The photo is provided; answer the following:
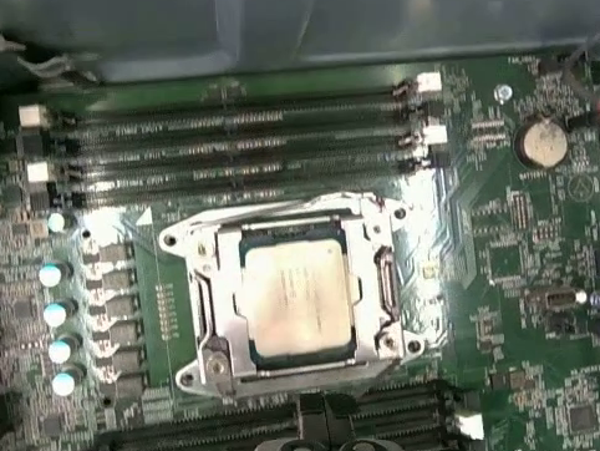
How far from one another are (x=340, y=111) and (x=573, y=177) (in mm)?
108

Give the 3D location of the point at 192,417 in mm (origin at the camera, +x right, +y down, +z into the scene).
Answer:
(-43, 77, 196)

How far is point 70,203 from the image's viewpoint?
0.178 meters

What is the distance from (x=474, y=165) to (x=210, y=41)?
0.119 m

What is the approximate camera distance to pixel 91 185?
0.188 metres

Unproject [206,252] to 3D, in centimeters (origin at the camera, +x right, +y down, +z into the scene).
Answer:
(-3.6, 1.0, 19.1)

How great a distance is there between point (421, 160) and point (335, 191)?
3.6 cm

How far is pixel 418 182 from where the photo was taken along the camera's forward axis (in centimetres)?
20.8

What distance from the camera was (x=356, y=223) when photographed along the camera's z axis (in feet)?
0.652

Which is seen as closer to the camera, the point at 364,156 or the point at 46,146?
the point at 46,146

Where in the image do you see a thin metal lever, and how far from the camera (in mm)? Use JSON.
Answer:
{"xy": [296, 207], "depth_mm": 199}

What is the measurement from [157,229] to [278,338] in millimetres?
64

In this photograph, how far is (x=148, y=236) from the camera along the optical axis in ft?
0.635

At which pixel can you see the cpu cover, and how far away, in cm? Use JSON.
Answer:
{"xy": [225, 295], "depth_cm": 19.1}

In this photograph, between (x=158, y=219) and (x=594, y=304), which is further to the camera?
(x=594, y=304)

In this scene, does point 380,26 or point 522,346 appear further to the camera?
point 522,346

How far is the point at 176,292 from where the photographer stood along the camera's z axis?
0.640 feet

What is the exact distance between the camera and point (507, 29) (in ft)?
0.622

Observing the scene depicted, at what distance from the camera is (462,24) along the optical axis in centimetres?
17.8
